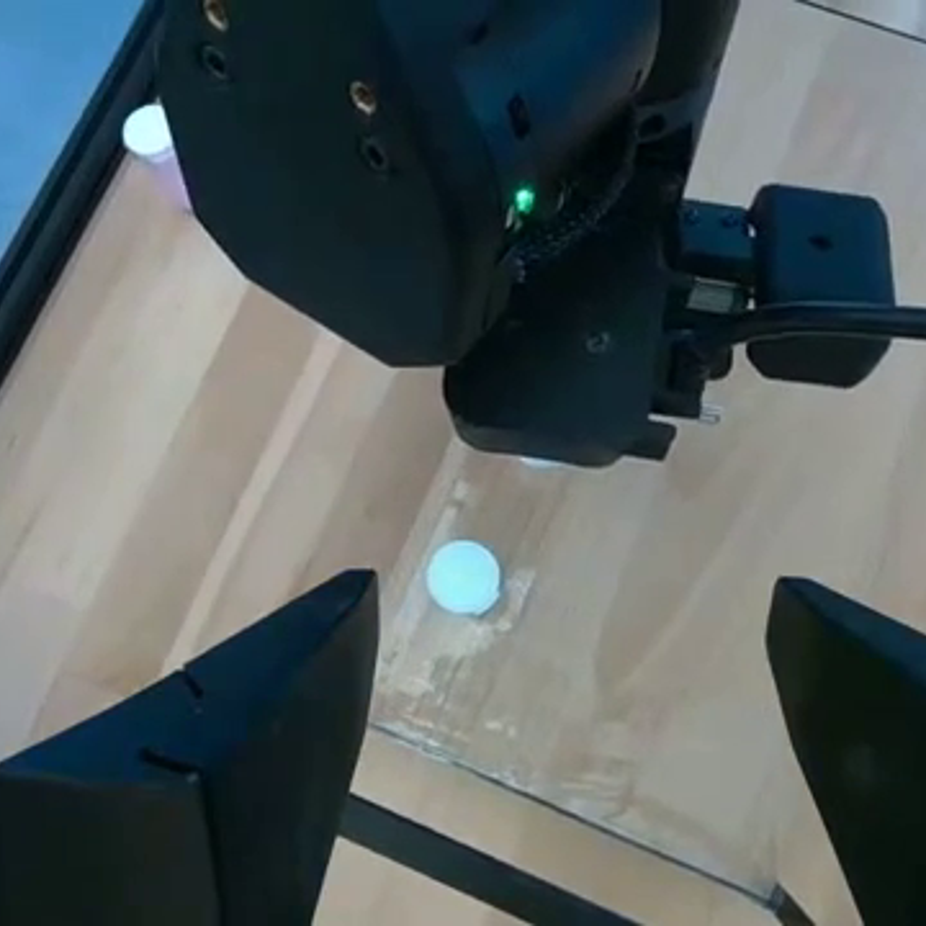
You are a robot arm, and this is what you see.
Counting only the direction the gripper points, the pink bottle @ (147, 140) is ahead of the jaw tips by 33.0 cm.
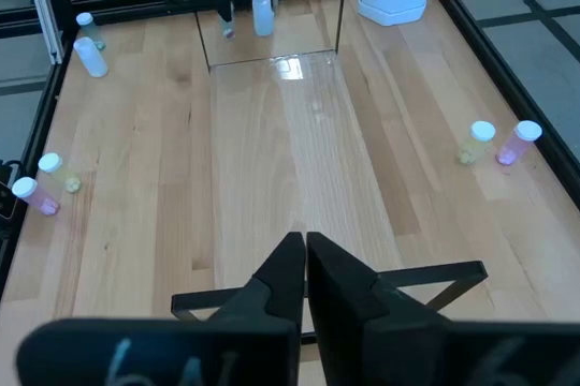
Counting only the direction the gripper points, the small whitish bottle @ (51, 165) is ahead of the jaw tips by 33.0 cm.
